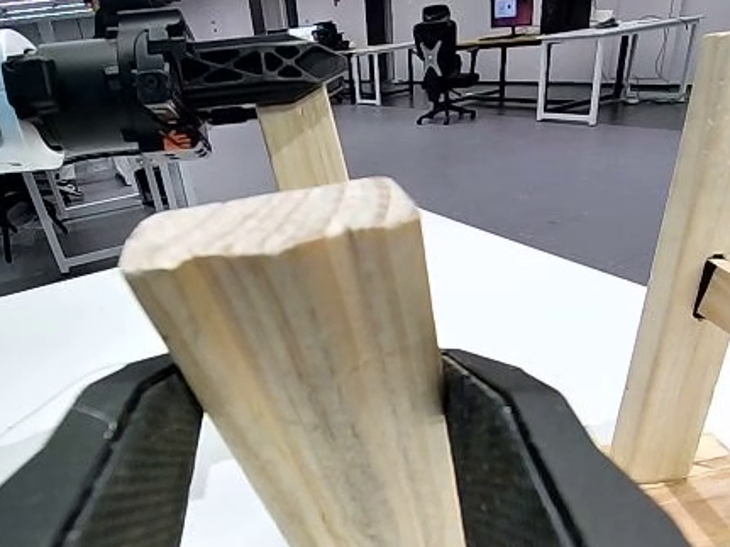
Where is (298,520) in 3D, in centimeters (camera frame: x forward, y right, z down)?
(10.5, -1.4, 5.3)

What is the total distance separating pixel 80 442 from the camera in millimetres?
61

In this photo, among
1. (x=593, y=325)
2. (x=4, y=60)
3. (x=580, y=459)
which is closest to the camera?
(x=580, y=459)

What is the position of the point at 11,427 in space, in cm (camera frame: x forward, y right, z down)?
(39.3, -28.9, 12.5)

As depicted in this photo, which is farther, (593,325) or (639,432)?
(593,325)

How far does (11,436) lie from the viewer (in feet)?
1.251

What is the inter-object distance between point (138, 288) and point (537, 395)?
0.062m

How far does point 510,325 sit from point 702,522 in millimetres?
232

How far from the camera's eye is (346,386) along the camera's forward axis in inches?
3.48

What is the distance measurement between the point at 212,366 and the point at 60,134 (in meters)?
0.215

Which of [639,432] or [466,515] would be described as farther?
[639,432]

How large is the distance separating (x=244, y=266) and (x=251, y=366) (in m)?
0.018

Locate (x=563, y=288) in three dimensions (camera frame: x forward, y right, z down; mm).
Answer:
(536, 199, 17)

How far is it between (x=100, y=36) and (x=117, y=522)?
25.4 cm

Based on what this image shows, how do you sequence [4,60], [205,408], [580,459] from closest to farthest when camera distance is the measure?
1. [580,459]
2. [205,408]
3. [4,60]

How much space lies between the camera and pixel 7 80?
225mm

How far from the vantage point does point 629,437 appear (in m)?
0.284

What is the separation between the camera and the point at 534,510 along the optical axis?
0.059m

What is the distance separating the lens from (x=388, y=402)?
0.092 meters

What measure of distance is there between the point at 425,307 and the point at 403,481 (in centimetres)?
3.9

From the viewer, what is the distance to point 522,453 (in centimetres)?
6.4

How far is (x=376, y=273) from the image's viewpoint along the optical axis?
0.266 feet

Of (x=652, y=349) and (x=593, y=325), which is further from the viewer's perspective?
(x=593, y=325)
